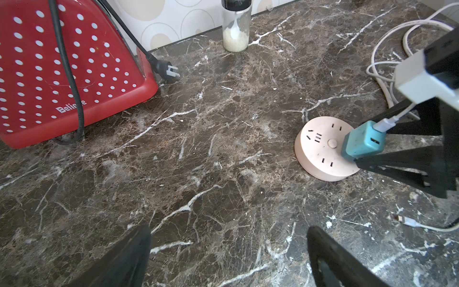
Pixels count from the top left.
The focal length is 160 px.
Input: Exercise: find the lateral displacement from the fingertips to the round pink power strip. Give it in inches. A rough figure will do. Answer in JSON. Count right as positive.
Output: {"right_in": 6}
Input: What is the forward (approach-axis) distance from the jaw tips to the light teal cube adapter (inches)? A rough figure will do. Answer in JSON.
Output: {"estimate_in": 5}
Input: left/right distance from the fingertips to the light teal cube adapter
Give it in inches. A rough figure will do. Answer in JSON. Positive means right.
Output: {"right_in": 7}
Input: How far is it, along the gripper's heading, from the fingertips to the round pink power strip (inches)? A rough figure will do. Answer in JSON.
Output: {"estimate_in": 7}
